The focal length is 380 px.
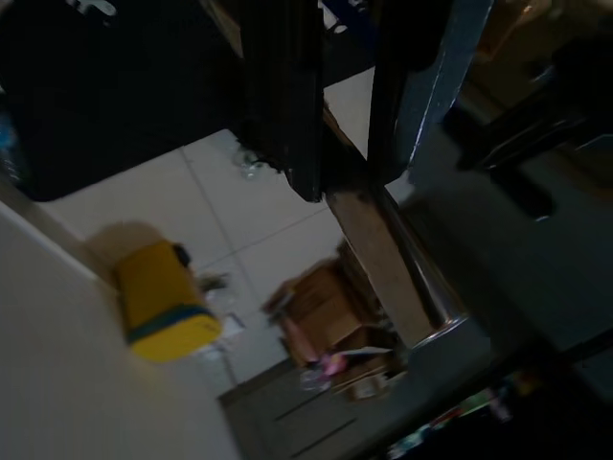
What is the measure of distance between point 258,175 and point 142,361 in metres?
0.567

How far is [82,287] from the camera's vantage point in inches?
33.28

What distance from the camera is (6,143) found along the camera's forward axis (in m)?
0.625

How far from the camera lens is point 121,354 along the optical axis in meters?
0.866

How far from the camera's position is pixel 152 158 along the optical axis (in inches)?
32.94

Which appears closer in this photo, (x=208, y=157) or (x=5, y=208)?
(x=5, y=208)

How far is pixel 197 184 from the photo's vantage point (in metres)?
0.959

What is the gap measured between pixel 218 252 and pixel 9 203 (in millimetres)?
599

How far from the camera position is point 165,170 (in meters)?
0.882

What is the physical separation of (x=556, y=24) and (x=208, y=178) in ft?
3.489

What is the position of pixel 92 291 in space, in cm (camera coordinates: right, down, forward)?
(-50.4, 13.1, 87.4)

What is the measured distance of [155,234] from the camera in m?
1.014

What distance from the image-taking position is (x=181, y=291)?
0.956 metres

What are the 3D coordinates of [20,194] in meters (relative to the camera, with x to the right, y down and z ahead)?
(-0.573, -0.083, 0.743)

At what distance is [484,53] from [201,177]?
0.732 metres

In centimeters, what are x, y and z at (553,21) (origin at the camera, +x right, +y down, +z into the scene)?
(69.9, -61.3, 107.9)

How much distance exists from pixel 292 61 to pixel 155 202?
926 millimetres

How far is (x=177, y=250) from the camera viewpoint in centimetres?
107.5

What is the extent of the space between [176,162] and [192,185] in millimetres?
85
